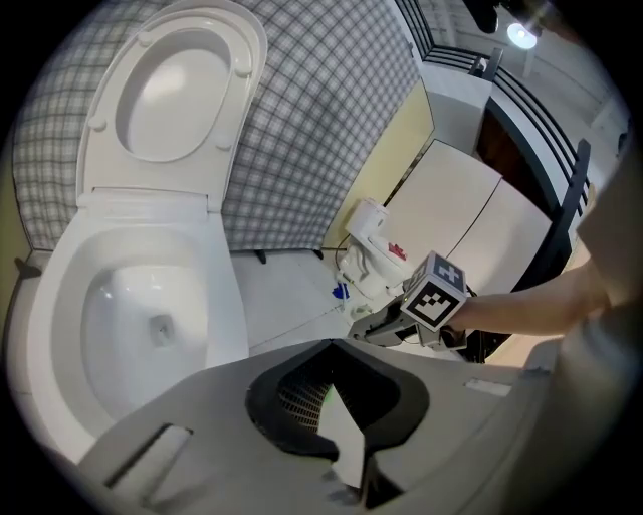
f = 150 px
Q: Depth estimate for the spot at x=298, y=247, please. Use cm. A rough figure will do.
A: 116cm
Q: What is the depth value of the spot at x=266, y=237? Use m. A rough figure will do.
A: 0.89m
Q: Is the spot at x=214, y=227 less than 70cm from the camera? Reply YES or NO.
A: YES
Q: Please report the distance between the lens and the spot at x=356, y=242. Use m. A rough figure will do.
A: 1.30m
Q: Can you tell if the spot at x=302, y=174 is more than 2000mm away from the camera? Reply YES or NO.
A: NO
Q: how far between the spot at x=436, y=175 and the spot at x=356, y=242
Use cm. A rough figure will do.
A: 123cm
